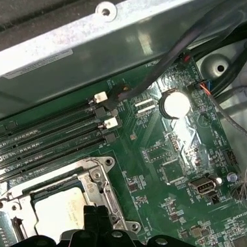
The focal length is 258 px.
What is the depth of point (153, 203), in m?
0.20
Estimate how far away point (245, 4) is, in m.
0.11
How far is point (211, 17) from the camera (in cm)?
11.1
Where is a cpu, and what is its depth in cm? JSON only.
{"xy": [56, 212], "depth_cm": 19.7}
